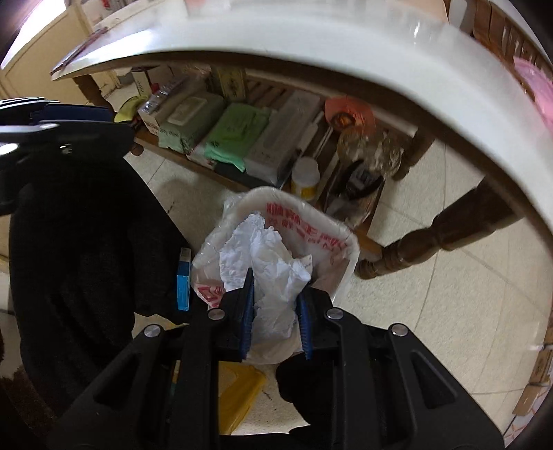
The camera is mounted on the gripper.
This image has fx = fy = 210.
What is the distance between the crumpled white paper seen at (266,256) and pixel (286,309), measured point to point?
About 32 mm
Between pixel (125,78) and the crumpled white paper seen at (266,256), which is further from where the shot was taken?
Pixel (125,78)
What is the distance between the camera and pixel (336,293)?
About 291 mm
Which is closer to where the photo was taken from, pixel (286,309) or pixel (425,161)?
Pixel (286,309)
Is pixel (448,179) or pixel (181,159) the nearer one?
Pixel (181,159)
How far does pixel (437,191) lie from the point of view of this shot?
About 604 mm
